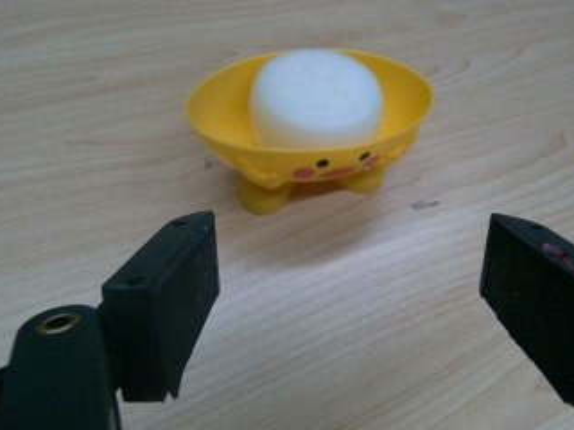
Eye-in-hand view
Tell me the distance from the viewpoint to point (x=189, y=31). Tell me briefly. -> 31.0 cm, roughly.
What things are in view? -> A yellow duck-faced dish, a rounded white object, dark gripper jaws and a light wood-grain surface.
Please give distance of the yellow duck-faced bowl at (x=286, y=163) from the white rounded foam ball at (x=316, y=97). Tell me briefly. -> Close to 3.5 cm.
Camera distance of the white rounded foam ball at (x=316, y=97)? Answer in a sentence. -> The depth is 17.8 cm.
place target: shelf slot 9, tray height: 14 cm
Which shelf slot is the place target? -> Shelf slot 9
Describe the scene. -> A yellow dish with a cartoon duck face and little feet stands on a light wood-grain surface, holding a rounded white object. Two dark gripper jaws reach in from the left and right edges of the photo. Nothing is held between them.
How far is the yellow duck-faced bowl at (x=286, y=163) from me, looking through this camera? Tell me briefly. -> 17.4 cm, roughly.
